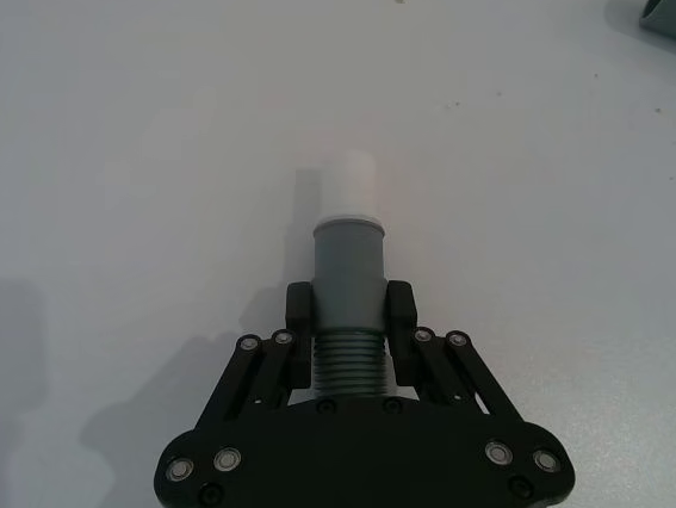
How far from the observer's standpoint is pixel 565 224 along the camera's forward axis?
21.2 cm

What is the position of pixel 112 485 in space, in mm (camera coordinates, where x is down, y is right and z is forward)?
(75, -73, 152)

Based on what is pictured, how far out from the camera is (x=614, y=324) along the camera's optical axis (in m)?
0.202

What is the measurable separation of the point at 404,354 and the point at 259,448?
6.2cm

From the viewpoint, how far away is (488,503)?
3.52 inches

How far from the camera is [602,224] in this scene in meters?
0.215

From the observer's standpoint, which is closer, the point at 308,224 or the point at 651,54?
the point at 308,224

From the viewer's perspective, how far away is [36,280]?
166 mm

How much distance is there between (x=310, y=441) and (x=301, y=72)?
0.169 m

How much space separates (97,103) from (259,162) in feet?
0.236

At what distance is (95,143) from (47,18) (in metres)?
0.069

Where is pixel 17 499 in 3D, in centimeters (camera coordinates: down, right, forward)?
(7.7, -10.0, 14.6)

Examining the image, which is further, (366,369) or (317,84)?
(317,84)

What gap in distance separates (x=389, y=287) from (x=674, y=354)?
0.136 metres

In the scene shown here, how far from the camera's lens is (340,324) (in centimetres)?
15.5

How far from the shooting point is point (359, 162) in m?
0.177

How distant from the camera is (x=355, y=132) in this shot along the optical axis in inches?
8.26

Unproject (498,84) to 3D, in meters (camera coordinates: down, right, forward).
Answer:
(-0.085, 0.081, 0.234)

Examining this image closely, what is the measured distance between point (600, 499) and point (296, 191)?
16.6cm

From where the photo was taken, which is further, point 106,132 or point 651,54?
point 651,54

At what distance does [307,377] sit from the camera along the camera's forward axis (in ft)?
0.482
